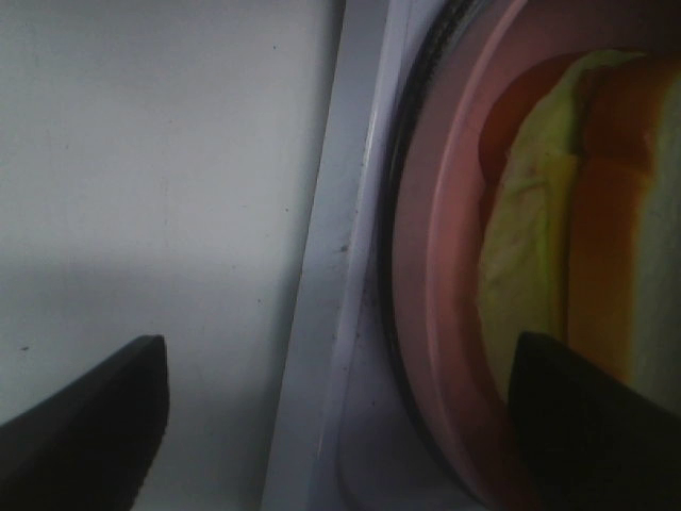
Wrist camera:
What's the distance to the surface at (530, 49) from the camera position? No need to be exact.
about 18 centimetres
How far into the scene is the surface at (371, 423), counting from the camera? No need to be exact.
about 18 centimetres
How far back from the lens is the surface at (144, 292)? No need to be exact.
about 18 centimetres
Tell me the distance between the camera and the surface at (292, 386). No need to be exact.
about 18 centimetres
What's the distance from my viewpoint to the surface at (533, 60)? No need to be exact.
about 18 centimetres
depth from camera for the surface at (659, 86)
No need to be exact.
about 15 centimetres
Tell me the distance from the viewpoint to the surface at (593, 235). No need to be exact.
about 16 centimetres
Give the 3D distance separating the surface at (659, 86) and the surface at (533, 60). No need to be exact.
about 4 centimetres
